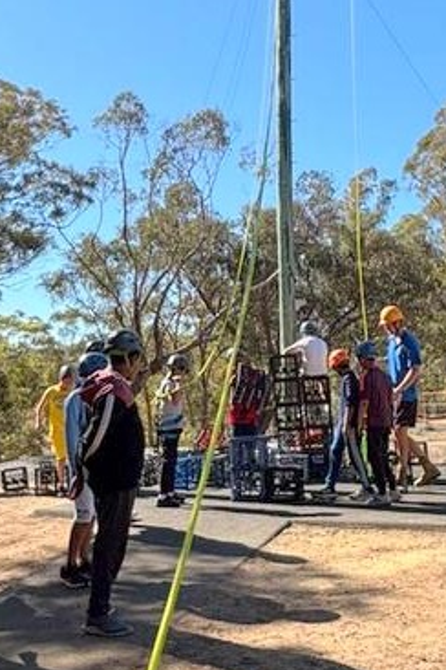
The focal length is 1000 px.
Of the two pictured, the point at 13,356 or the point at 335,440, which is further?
the point at 13,356

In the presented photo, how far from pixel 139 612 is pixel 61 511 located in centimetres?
417

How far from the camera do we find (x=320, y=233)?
29649mm

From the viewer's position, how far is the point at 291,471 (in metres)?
9.20

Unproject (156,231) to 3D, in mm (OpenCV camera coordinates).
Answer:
(-1683, -2621, 25241)

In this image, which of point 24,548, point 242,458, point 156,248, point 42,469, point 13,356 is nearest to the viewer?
point 24,548

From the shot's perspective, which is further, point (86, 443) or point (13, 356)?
point (13, 356)

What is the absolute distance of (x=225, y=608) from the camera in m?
5.82

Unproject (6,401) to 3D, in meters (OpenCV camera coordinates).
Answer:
(-6.95, 2.07, 32.88)

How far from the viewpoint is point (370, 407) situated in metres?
8.22

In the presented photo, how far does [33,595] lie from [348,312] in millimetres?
24115

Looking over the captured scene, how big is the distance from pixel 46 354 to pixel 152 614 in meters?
26.6

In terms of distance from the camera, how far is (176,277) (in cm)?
2600

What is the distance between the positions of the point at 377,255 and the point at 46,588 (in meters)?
25.0

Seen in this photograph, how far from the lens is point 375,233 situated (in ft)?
103

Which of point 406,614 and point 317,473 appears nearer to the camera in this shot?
point 406,614

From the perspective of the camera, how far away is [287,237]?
515 inches

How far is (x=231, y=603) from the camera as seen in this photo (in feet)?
19.5

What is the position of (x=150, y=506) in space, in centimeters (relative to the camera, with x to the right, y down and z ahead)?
(-66, 153, 946)

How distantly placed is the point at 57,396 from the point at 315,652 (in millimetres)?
4710

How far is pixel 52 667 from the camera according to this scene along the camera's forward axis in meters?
4.86

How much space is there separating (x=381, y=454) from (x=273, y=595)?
268 cm

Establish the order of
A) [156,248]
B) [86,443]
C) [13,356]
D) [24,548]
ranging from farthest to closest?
1. [13,356]
2. [156,248]
3. [24,548]
4. [86,443]
